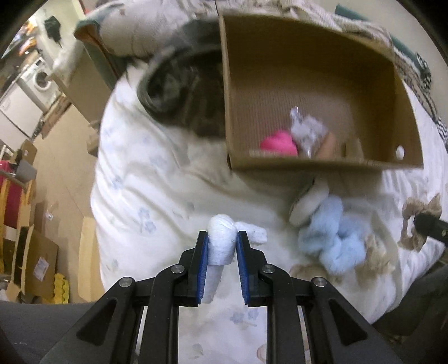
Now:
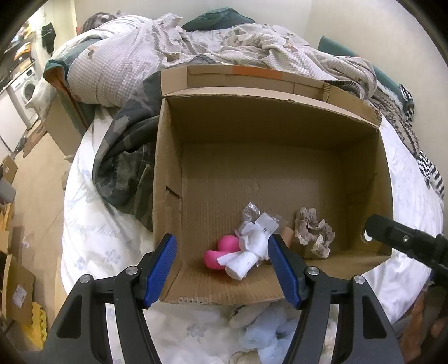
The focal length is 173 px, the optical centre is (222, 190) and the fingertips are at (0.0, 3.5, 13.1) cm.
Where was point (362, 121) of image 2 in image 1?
[378, 52]
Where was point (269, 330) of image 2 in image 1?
[334, 219]
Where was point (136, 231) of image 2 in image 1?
[183, 140]
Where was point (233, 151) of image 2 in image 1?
[274, 71]
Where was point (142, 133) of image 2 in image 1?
[188, 58]
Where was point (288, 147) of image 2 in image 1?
[321, 74]
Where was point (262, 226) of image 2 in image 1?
[309, 127]
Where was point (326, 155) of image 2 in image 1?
[353, 85]
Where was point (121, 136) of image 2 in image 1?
[169, 59]
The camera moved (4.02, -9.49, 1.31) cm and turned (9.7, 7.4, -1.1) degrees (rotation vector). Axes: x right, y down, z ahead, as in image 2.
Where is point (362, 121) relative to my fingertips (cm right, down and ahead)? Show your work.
Same point in image 1: (378, 52)
Lens distortion: too large to triangulate
Depth by eye ~ 15.6 cm
Right of the camera ~ 18.3 cm
Down from the camera ~ -9.0 cm
From the fingertips = (right, down, depth) - fingertips = (18.3, -9.0, 15.6) - (0.0, 3.5, 13.1) = (18.3, -12.5, 2.5) cm
Between the fingers? no
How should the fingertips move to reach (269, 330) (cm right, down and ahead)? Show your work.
Same point in image 1: (334, 219)
Lens distortion: too large to triangulate
Depth by eye ~ 13.6 cm
Right of the camera ~ 5.1 cm
Down from the camera ~ 15.1 cm
From the fingertips = (right, down, depth) - fingertips = (5.1, 15.1, 13.6) - (0.0, 3.5, 13.1) = (5.1, 11.6, 0.5) cm
Between the fingers? no
